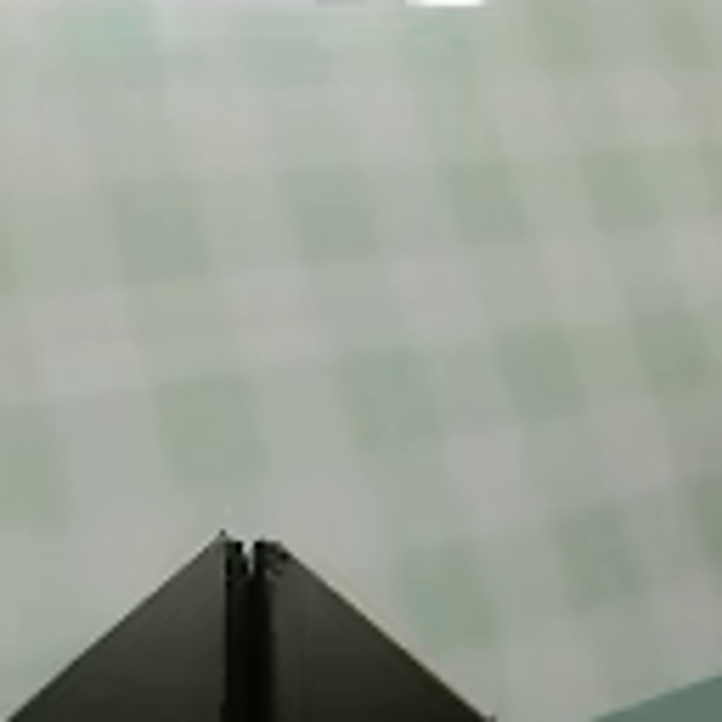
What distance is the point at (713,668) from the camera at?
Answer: ~0.562 m
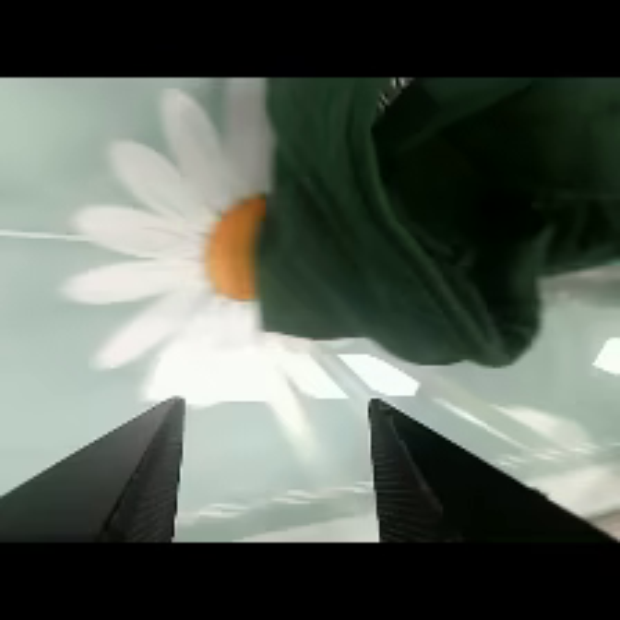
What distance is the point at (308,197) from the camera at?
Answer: ~0.219 m
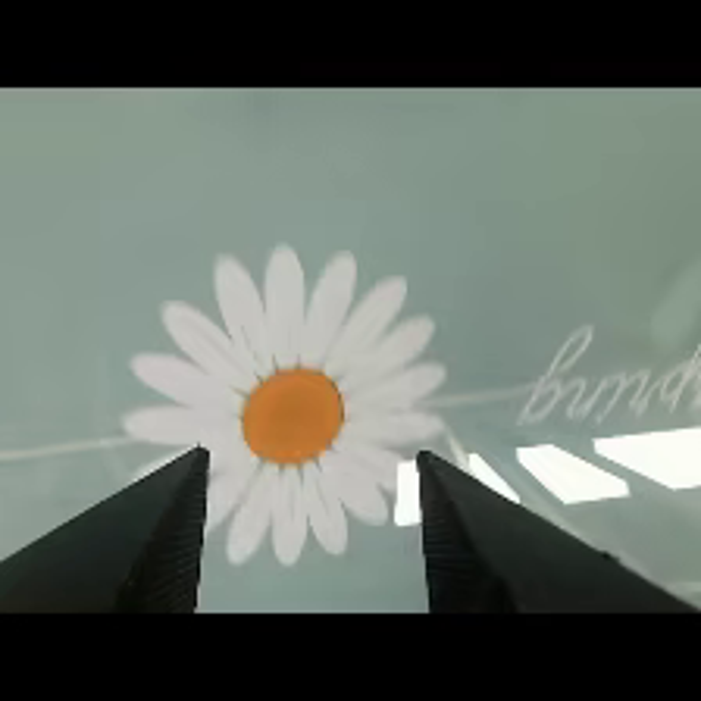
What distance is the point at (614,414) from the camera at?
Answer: ~0.316 m
